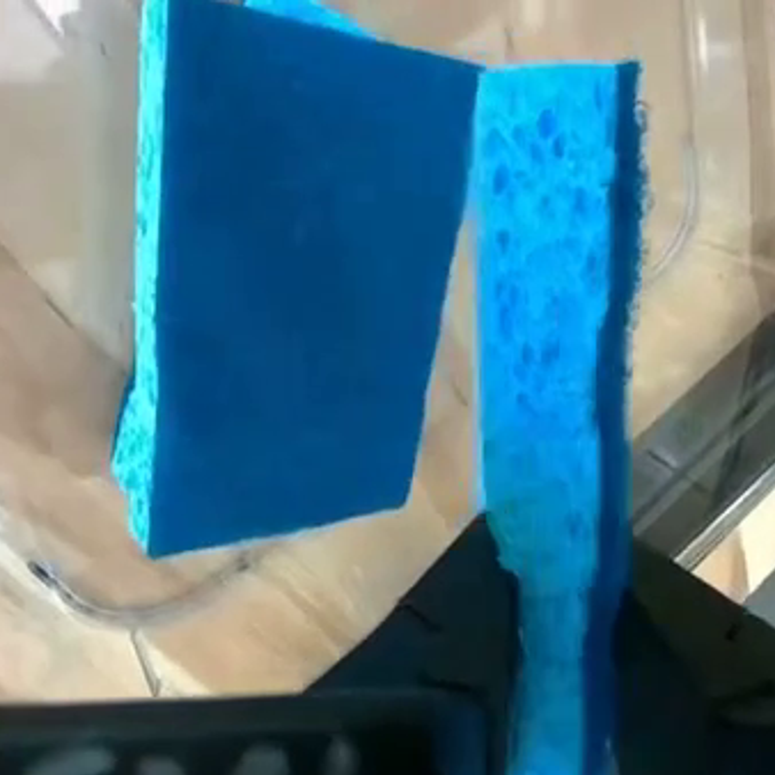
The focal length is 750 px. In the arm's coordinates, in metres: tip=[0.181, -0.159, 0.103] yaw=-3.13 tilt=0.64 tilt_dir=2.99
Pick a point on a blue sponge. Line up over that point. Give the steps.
Blue sponge: pixel (553, 393)
Spot straight below the gripper: (332, 385)
Gap right in the image ≈ -0.014 m (as if seen from straight overhead; perspective puts the point's pixel right of the landing spot)
Gap up in the image ≈ 0.033 m
Image right, in the arm's axes = (cos(yaw), sin(yaw)) = (cos(-3.13), sin(-3.13)) = (-1.000, -0.012)
Image up, in the arm's axes = (-sin(yaw), cos(yaw)) = (0.012, -1.000)
Move = gap right × image right + gap up × image up = -0.014 × (-1.000, -0.012) + 0.033 × (0.012, -1.000) = (0.014, -0.033) m
Goal = tip + move = (0.181, -0.159) + (0.014, -0.033) = (0.195, -0.192) m
Length of the move = √(0.014² + (-0.033)²) = 0.036 m
Lined up to begin with (within 0.02 m)? 0.036 ≥ 0.02, so no
